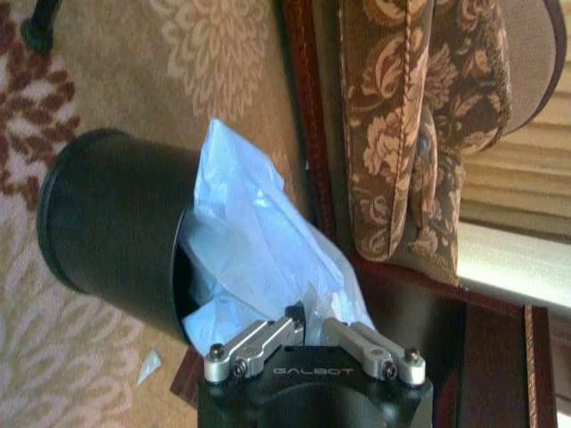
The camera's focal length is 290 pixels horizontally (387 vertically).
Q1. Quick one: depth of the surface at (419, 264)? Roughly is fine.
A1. About 1.34 m

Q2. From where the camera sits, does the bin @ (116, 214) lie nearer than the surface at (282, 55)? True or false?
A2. True

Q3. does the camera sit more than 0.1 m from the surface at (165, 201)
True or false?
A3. True

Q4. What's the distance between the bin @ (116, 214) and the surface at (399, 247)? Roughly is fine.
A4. About 1.23 m

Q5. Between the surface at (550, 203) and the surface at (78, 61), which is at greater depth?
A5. The surface at (550, 203)

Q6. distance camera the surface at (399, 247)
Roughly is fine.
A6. About 1.36 m

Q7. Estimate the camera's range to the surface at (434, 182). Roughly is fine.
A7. About 1.26 m

